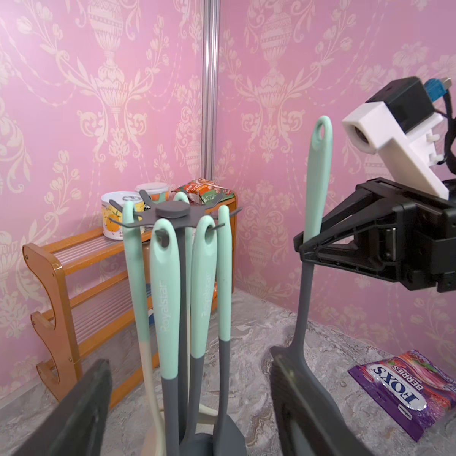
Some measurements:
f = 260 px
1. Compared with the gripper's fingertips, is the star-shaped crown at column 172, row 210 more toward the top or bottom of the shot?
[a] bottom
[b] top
b
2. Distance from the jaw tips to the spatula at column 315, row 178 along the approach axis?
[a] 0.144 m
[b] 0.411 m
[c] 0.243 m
a
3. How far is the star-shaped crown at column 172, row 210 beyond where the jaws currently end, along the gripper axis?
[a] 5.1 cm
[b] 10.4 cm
b
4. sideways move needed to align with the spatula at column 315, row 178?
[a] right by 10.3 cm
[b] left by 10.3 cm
a
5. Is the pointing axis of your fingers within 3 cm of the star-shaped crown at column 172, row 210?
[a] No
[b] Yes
b
